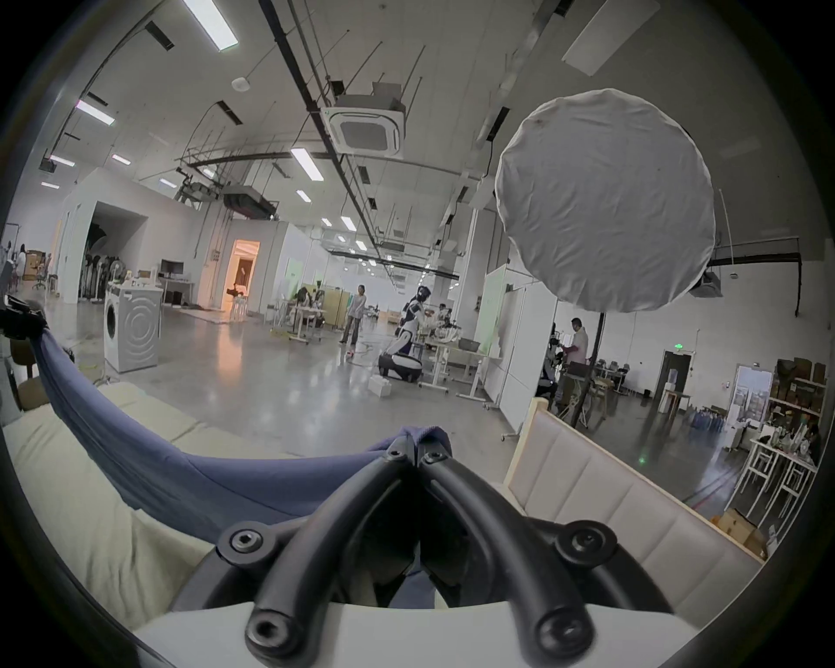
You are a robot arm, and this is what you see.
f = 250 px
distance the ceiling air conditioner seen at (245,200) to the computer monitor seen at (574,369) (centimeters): 803
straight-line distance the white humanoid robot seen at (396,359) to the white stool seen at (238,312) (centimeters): 468
